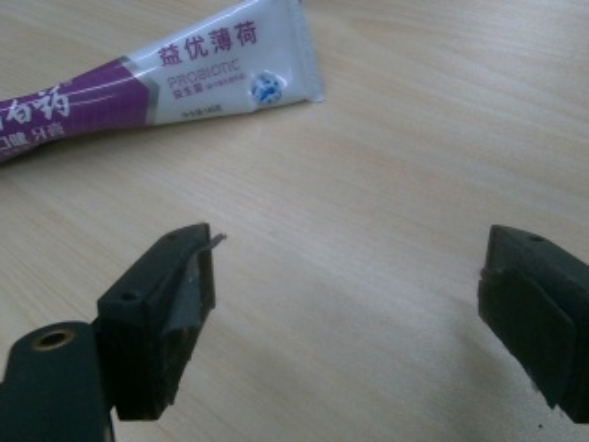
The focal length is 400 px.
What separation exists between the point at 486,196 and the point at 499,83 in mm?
54

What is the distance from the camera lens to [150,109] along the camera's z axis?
0.16 m

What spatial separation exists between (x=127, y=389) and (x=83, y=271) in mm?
101

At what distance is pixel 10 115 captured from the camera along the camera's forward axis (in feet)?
0.52

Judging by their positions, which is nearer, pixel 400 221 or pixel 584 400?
pixel 584 400

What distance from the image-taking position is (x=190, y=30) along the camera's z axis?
0.15m

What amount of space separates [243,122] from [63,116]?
0.229ft

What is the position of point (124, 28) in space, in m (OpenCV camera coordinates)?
(-0.095, -0.107, 0.226)

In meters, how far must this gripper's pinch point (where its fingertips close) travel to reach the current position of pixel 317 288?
0.03

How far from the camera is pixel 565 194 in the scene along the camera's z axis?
12.9cm

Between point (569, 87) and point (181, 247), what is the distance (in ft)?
0.51

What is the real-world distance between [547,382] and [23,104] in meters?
0.19

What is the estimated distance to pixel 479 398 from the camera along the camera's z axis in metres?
0.11

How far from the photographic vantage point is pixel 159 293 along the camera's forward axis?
0.215 feet

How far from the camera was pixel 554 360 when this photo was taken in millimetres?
69

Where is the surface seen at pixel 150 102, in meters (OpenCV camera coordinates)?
(-0.057, -0.047, 0.160)

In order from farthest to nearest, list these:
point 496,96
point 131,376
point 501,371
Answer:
point 496,96 > point 501,371 > point 131,376

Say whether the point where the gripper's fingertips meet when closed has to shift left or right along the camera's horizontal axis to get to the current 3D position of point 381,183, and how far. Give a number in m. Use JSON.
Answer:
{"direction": "right", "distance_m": 0.019}

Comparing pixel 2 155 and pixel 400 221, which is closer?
pixel 400 221

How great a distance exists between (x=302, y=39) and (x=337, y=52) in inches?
1.17

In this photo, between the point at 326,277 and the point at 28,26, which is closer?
the point at 326,277

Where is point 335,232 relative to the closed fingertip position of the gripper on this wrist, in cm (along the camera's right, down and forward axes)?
(0.1, -0.2, 2.7)

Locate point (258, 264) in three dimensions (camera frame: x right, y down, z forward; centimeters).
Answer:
(-1.2, 1.5, 13.9)

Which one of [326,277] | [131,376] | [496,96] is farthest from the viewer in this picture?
[496,96]

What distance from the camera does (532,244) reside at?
0.08 m

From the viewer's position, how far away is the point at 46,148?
7.45 inches

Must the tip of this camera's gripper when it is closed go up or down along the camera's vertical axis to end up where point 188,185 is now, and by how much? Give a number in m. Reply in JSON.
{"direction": "up", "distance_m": 0.021}
